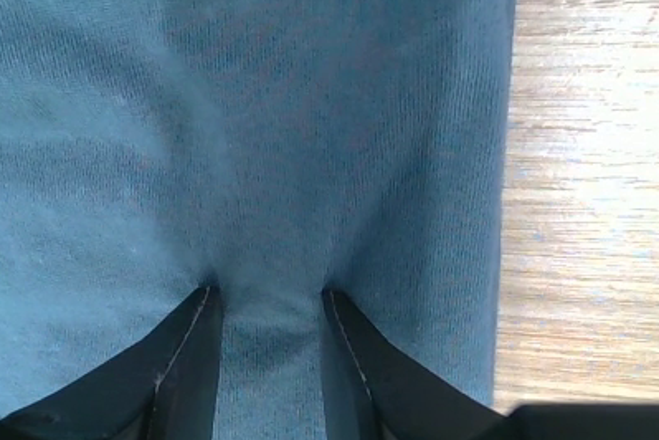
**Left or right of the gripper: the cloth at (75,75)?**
Measured against the claw, the cloth lies left.

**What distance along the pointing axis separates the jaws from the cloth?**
Counting only the direction the gripper points, the cloth is ahead of the jaw tips by 1.9cm.

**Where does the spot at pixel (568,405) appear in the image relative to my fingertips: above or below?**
The spot at pixel (568,405) appears below the fingertips in the image.

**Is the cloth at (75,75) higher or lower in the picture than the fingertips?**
In the picture, the cloth at (75,75) appears higher than the fingertips.

